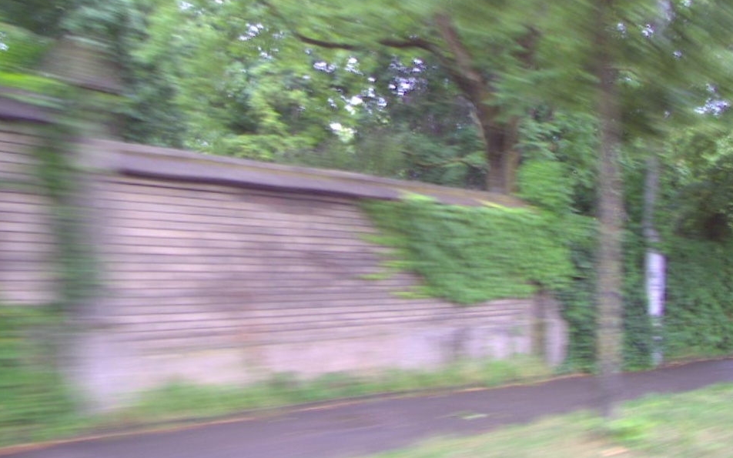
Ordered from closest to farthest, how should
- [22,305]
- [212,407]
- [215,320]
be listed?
[22,305]
[212,407]
[215,320]

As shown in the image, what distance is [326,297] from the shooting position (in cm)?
883

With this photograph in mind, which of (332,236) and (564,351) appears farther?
(564,351)

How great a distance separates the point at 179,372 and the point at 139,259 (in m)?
1.13

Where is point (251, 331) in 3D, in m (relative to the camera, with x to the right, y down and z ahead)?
(-1.21, 1.03, 7.92)

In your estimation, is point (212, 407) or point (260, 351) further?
point (260, 351)

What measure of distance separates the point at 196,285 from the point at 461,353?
15.1 ft

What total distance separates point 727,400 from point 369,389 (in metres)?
4.17

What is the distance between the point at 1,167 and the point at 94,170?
0.76m

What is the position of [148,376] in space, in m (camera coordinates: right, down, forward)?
(-2.03, 1.31, 6.84)

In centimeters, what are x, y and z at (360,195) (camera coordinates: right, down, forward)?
(-9, -37, 923)

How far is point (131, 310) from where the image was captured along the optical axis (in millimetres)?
6764

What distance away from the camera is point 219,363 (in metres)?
7.51

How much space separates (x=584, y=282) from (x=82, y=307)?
29.8ft

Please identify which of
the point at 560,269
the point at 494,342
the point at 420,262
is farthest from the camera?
the point at 560,269

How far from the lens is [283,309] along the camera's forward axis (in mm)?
8307

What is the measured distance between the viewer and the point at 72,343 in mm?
6013

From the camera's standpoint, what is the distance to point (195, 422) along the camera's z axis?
264 inches

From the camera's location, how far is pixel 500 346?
11.6 meters

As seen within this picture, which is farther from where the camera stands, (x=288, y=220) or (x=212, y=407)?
(x=288, y=220)

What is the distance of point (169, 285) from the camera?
7.11m

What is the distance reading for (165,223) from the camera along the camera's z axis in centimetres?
712

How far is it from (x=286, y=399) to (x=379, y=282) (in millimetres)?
2291
